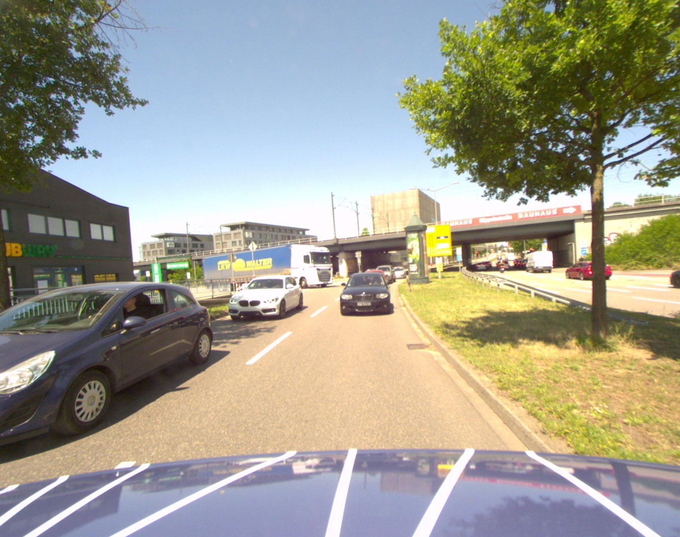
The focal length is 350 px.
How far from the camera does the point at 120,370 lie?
13.1 ft

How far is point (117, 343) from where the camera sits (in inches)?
160

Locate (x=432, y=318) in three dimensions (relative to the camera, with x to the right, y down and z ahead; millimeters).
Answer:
(2689, 1435, 9860)

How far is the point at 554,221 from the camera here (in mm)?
42979

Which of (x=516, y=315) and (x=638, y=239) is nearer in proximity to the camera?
(x=516, y=315)

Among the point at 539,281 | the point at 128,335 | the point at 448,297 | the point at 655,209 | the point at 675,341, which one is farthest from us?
the point at 655,209

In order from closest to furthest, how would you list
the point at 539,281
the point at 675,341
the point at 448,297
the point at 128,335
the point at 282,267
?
the point at 128,335, the point at 675,341, the point at 448,297, the point at 539,281, the point at 282,267

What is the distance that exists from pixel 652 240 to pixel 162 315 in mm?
44116

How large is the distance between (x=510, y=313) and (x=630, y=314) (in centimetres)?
359

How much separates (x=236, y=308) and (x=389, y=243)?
49.1 metres

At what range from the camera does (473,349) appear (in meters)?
6.20

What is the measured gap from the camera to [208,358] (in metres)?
6.27

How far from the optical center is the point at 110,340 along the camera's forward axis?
159 inches

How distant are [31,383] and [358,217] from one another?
68823 millimetres

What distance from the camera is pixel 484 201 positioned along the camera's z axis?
25.0 feet

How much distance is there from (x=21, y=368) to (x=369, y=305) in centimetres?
904

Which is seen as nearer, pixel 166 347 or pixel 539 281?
pixel 166 347

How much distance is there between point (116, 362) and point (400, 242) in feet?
180

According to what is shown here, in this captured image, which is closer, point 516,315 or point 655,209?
point 516,315

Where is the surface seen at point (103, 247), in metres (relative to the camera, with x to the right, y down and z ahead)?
(-16.02, -1.37, 24.26)

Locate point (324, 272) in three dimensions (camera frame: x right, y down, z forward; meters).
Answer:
(-1.29, 0.38, 30.24)

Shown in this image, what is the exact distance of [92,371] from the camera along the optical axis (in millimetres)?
3627

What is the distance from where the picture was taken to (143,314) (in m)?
5.11
